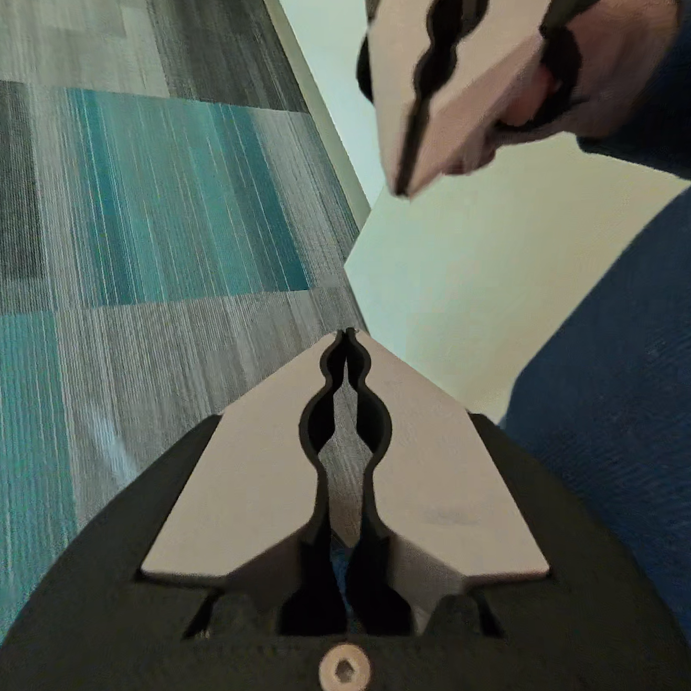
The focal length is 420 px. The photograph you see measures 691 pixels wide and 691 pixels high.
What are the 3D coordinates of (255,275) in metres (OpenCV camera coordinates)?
(-0.297, -0.224, 1.440)

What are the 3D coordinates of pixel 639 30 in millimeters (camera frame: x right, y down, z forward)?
(146, -154, 221)

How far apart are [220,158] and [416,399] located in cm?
176.6

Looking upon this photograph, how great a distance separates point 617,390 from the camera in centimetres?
17.6

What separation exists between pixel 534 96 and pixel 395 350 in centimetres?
115.1

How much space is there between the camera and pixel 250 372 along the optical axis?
49.64 inches

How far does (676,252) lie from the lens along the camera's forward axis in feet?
0.580

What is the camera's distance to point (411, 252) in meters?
1.194

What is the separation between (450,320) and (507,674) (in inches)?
41.93

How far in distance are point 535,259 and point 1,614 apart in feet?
4.230

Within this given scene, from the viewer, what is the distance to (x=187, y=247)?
1.408 meters

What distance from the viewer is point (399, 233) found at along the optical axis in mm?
1238

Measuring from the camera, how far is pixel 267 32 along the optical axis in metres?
2.164

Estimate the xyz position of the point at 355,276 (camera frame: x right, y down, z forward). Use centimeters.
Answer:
(4.1, -22.9, 149.2)

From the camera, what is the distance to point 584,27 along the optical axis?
0.206 metres

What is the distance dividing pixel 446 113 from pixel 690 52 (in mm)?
183

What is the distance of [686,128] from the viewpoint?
0.824ft
